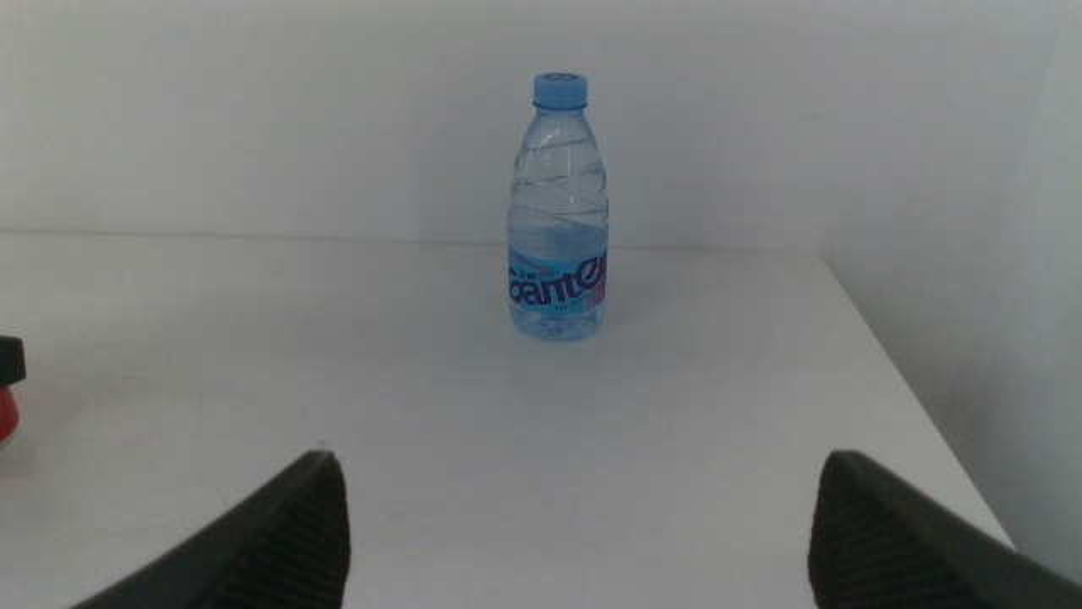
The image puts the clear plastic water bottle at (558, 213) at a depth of 47.6 centimeters.
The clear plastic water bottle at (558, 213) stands 16.3 centimeters high.
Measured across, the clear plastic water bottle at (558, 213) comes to 6.2 centimeters.
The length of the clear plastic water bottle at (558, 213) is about 16.9 centimeters.
